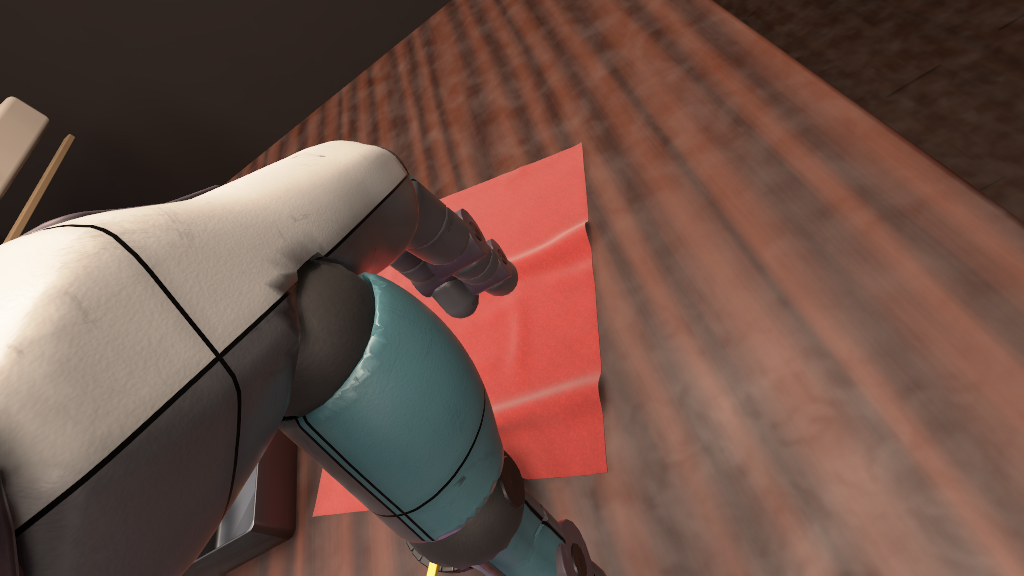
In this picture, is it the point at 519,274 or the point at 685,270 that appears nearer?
the point at 685,270

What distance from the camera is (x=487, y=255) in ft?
0.715

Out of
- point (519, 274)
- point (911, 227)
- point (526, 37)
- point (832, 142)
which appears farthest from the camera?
point (526, 37)

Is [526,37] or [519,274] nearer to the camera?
[519,274]

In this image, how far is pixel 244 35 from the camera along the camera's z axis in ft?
6.481

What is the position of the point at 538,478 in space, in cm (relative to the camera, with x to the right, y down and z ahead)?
(2.3, 16.2, 44.3)

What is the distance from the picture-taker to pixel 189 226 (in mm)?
80

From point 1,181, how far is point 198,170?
38.67 inches

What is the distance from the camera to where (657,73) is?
615 mm

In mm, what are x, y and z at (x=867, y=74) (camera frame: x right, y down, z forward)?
(903, -542, 1321)

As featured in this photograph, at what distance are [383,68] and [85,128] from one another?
1.781 meters

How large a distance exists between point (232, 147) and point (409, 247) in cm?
248.0

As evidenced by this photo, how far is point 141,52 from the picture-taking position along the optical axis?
76.02 inches

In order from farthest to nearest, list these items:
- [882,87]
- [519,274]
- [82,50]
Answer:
[82,50], [882,87], [519,274]

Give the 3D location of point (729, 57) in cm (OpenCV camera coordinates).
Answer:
(23.7, -25.2, 56.8)

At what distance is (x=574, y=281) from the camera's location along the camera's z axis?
52.5cm

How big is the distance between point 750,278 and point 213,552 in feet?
1.909

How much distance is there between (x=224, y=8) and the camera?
6.223 feet

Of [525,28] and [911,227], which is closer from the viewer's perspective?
[911,227]

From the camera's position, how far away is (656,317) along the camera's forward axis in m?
0.461

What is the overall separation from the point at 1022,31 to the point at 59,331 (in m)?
1.736

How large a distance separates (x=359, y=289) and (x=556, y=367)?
0.402 m

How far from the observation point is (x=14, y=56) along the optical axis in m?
1.842
